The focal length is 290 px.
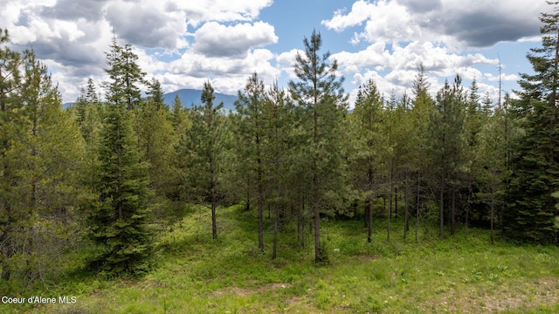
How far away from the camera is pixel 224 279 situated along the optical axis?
15.4 m

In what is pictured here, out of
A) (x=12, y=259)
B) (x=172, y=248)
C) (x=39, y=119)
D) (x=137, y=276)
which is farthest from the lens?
(x=172, y=248)

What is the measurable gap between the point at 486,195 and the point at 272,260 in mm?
17233

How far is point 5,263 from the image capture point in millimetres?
12086

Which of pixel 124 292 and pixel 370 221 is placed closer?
pixel 124 292

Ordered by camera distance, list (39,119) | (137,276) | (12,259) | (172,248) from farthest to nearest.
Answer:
(172,248) → (137,276) → (39,119) → (12,259)

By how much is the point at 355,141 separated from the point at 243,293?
983cm

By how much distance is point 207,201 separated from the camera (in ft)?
78.4

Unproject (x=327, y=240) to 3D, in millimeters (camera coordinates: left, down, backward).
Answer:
(-3612, 6329, -22094)

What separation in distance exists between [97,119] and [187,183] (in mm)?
18718

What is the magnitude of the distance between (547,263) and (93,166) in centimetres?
2416

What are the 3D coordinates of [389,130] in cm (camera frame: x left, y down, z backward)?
(-806, -196, -2141)

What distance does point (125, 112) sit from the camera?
1558 cm

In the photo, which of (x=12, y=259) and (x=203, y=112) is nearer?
(x=12, y=259)

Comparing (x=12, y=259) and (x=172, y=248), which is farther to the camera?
(x=172, y=248)

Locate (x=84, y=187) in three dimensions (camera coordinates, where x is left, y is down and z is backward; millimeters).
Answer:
(9512, 1468, -14188)

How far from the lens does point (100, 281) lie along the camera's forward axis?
47.1ft

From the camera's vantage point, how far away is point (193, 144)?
66.7 ft

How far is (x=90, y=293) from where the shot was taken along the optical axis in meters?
13.2

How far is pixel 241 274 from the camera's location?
1617cm

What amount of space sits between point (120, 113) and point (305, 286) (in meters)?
12.6

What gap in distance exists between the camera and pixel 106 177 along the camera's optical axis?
15484 mm

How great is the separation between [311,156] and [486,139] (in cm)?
1586
